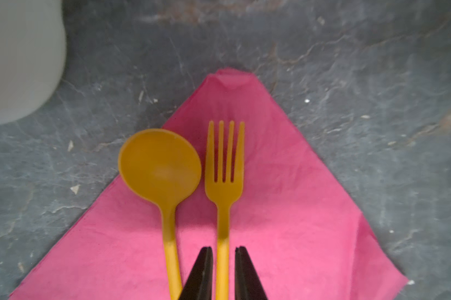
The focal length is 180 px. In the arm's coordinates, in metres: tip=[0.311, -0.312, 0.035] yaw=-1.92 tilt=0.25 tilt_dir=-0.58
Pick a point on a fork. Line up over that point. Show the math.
Fork: at (223, 188)
Where the gripper would land: (218, 238)
Offset right in the picture ≈ 0.002 m
Offset up in the picture ≈ 0.029 m
Picture right, in the arm's axes = (cos(yaw), sin(yaw)) = (cos(-1.92), sin(-1.92)) = (-0.342, -0.940)
Picture up, in the arm's axes = (-sin(yaw), cos(yaw)) = (0.940, -0.342)
Move = offset right × picture right + offset up × picture up = 0.002 × (-0.342, -0.940) + 0.029 × (0.940, -0.342) = (0.027, -0.012) m
New position = tip + move = (0.311, -0.312) + (0.027, -0.012) = (0.338, -0.324) m
Length of the move = √(0.027² + (-0.012)²) = 0.030 m
Lined up to begin with (within 0.02 m)? 0.030 ≥ 0.02, so no
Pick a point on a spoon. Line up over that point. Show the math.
Spoon: at (159, 167)
Where the gripper would land: (218, 238)
Offset right in the picture ≈ -0.032 m
Offset up in the picture ≈ 0.043 m
Picture right, in the arm's axes = (cos(yaw), sin(yaw)) = (cos(-1.92), sin(-1.92)) = (-0.342, -0.940)
Picture up, in the arm's axes = (-sin(yaw), cos(yaw)) = (0.940, -0.342)
Move = offset right × picture right + offset up × picture up = -0.032 × (-0.342, -0.940) + 0.043 × (0.940, -0.342) = (0.051, 0.015) m
New position = tip + move = (0.311, -0.312) + (0.051, 0.015) = (0.362, -0.297) m
Length of the move = √(0.051² + 0.015²) = 0.053 m
Lined up to begin with (within 0.02 m)? 0.053 ≥ 0.02, so no
